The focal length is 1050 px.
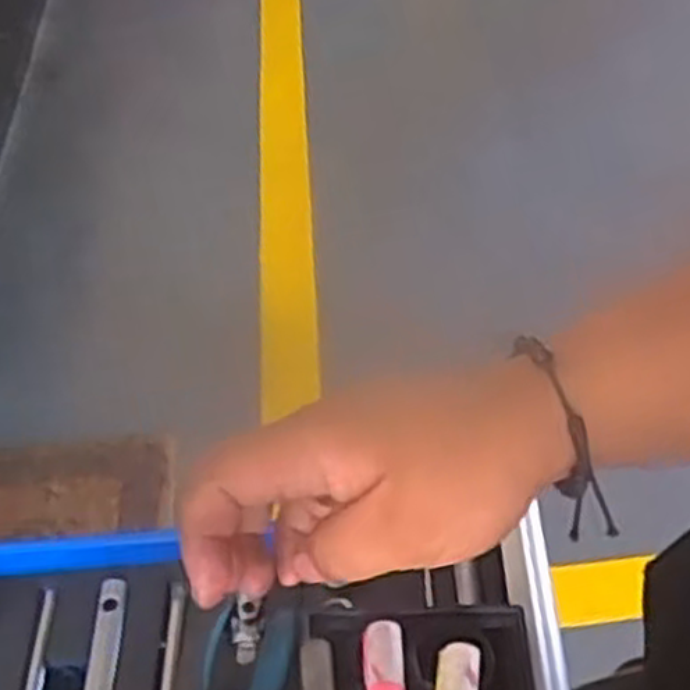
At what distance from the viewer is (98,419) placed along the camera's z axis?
7.220ft

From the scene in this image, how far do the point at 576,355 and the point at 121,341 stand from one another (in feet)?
6.731

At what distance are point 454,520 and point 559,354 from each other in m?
0.073

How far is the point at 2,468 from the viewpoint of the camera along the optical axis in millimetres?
1740

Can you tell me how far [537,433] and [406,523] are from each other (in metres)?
0.057

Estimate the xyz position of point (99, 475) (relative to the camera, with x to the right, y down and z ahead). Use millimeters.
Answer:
(-396, 213, 1712)

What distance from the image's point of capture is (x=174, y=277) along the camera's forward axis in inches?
102.59

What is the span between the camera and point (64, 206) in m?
2.354

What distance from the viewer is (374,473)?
34.7 centimetres

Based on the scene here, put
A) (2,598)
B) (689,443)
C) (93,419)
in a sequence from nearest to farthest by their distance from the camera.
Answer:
(689,443) < (2,598) < (93,419)

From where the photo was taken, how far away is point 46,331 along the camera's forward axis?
2.181m

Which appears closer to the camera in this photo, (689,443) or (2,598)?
(689,443)

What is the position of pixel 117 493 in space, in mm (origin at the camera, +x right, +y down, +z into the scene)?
(-366, 242, 1706)

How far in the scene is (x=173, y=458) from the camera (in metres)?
1.745

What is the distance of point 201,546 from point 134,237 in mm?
2252

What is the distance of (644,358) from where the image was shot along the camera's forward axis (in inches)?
14.57

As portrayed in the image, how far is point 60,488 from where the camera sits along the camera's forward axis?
5.544 feet

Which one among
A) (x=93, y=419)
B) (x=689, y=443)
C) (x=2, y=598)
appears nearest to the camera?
(x=689, y=443)

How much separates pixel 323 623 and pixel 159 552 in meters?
0.118

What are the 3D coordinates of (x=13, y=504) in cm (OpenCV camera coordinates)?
(-52.6, 25.6, 168.8)
